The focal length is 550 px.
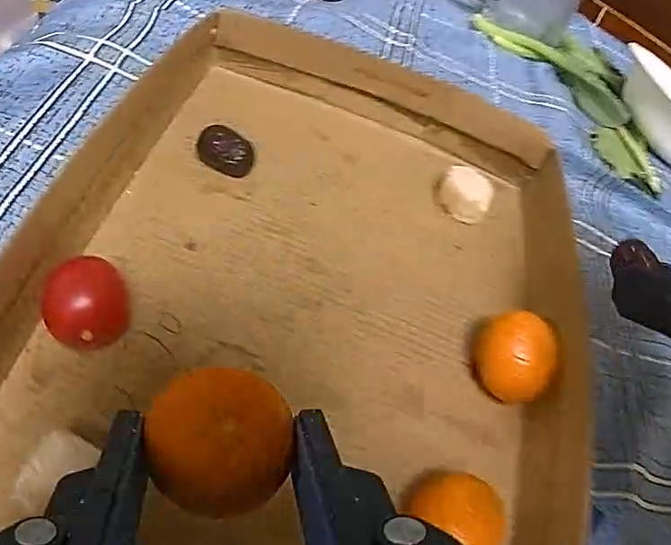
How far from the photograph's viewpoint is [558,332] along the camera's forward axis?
8.98 inches

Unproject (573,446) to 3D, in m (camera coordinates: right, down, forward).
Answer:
(0.091, 0.063, 0.186)

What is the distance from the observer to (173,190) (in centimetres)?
23.0

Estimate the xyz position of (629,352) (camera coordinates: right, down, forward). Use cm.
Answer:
(16.3, 4.2, 27.0)

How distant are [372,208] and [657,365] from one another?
186 mm

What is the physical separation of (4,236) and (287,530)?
151mm

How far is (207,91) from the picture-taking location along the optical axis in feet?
0.921

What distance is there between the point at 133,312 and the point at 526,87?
1.171 ft

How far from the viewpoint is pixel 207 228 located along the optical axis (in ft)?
0.733

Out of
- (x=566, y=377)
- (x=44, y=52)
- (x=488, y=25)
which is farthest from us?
(x=488, y=25)

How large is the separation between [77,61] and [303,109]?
12.6cm

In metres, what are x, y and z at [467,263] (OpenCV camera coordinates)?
(0.064, -0.004, 0.261)

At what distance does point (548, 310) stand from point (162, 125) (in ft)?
0.660

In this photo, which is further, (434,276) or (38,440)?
(434,276)

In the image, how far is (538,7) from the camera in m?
0.434

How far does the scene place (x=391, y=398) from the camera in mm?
204

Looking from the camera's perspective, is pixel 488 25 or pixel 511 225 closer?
pixel 511 225

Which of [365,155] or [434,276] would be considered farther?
[365,155]

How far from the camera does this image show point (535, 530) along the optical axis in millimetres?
179

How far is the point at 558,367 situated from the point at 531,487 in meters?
0.051

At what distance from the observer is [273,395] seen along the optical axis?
114mm

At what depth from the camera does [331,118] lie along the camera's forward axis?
29.6 centimetres

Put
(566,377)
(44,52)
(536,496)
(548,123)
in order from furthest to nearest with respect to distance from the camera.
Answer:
(548,123) → (44,52) → (566,377) → (536,496)
